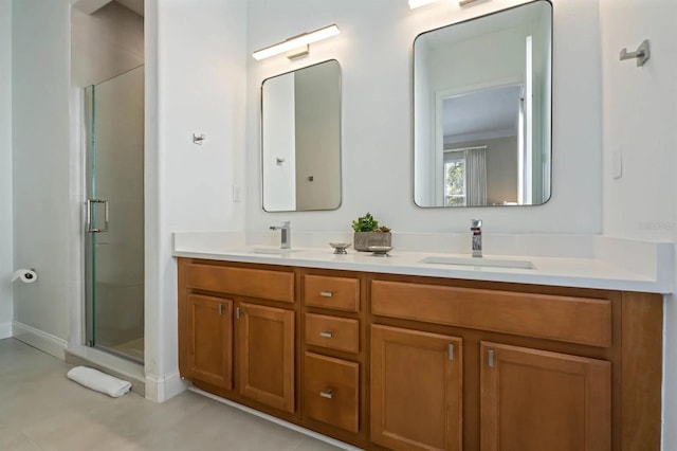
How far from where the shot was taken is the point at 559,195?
5.11ft

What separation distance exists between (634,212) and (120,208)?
2.97 metres

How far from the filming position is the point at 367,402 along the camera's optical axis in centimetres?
137

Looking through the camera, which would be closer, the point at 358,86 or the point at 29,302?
the point at 358,86

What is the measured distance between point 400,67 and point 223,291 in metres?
1.55

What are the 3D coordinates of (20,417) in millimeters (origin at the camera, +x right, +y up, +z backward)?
(-1607, -971, -1727)

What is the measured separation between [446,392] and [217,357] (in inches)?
47.4

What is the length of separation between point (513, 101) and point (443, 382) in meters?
1.34

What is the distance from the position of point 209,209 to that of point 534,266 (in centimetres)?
183

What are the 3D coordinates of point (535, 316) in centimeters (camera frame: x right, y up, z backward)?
(62, -28, -107)

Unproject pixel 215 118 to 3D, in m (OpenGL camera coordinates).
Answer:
(-0.80, 0.70, -2.23)

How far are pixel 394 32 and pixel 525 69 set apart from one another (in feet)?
2.40

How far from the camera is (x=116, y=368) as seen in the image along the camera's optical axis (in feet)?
7.02

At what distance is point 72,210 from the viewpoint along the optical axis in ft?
7.98

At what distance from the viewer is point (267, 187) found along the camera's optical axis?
2402mm

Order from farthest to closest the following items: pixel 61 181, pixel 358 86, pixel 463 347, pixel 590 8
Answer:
pixel 61 181 > pixel 358 86 > pixel 590 8 > pixel 463 347

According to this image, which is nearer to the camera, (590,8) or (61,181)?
(590,8)

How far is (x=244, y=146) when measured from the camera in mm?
2455

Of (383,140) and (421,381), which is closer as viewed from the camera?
(421,381)

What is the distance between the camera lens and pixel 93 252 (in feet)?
8.11

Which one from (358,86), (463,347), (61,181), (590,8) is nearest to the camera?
(463,347)

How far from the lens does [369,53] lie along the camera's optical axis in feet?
6.56

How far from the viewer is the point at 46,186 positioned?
263cm
